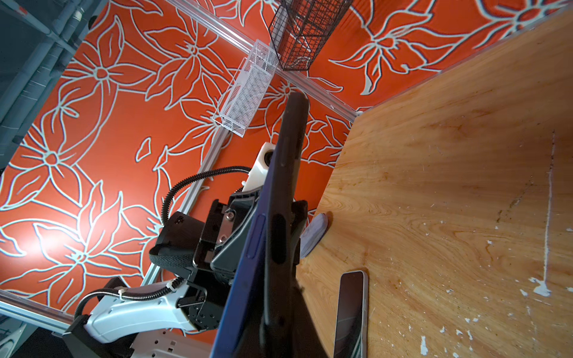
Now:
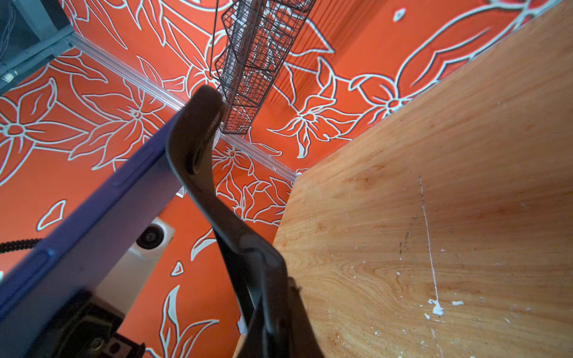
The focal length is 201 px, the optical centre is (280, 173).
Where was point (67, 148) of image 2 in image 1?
[142, 89]
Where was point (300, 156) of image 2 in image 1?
[364, 93]
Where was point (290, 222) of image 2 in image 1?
[347, 166]
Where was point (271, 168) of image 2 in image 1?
[328, 106]
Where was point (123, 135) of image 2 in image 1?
[184, 74]
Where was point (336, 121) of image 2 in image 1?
[424, 46]
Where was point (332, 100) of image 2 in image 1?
[426, 16]
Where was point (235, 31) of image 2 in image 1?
out of view
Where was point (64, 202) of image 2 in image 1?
[149, 139]
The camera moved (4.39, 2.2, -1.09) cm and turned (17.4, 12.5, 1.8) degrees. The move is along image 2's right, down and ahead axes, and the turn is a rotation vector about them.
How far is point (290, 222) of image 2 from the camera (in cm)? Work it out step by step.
Same point in image 1: (347, 166)
Lens distortion: small
With the camera's turn undone = (347, 166) rotated by (-17.4, -12.5, -1.8) degrees = (303, 226)
Shift in x = 303 − 290 = 13 px
Pixels from centre = 303 − 280 = 23 px
Depth = (focal length × move right − pixels from centre × move ahead) / shift = (201 × 4.39 − 23 × (-1.09)) / 13 = (882.39 − (-25.07)) / 13 = 907.46 / 13 = 69.8 cm
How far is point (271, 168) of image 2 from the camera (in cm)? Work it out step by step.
Same point in image 1: (328, 106)
Lens distortion: small
With the camera's turn undone = (328, 106) rotated by (-17.4, -12.5, -1.8) degrees = (281, 170)
Shift in x = 281 − 271 = 10 px
Pixels from centre = 281 − 280 = 1 px
Depth = (focal length × move right − pixels from centre × move ahead) / shift = (201 × 4.39 − 1 × (-1.09)) / 10 = (882.39 − (-1.09)) / 10 = 883.48 / 10 = 88.3 cm
